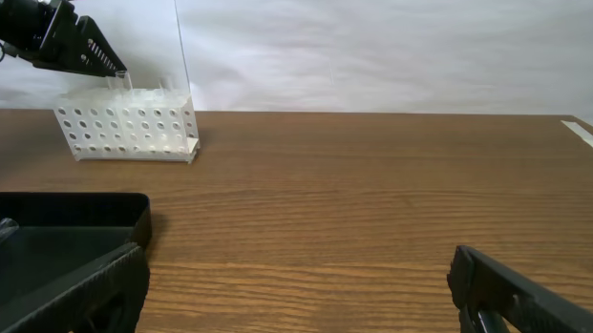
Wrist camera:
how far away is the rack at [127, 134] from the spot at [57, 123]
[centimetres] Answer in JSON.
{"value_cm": 23.3}
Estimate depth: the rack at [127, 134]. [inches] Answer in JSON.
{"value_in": 17.7}
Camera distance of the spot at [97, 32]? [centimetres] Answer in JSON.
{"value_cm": 37.9}
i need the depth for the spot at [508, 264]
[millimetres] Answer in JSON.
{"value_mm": 309}
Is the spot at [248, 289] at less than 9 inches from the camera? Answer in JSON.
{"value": false}
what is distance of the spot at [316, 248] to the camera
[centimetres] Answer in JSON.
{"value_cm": 32.5}
